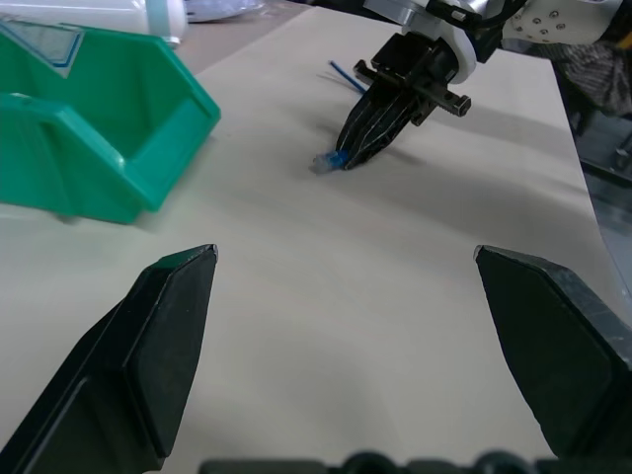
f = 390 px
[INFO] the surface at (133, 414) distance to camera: 6 cm.
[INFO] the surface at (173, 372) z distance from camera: 7 cm.
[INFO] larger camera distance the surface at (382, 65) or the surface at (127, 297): The surface at (382, 65).
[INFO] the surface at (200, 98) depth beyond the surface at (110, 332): 21 cm.
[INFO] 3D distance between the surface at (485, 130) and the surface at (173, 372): 39 cm.
